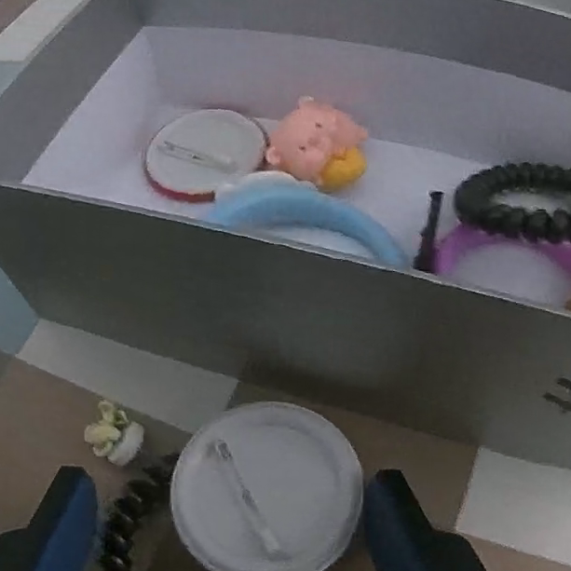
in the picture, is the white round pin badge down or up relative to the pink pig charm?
down
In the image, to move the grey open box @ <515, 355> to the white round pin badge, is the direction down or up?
down
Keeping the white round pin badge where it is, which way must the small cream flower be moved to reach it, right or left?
right
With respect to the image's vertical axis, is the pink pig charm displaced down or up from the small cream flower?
up
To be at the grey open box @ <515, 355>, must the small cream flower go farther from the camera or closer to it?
closer
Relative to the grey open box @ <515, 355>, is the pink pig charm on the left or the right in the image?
left
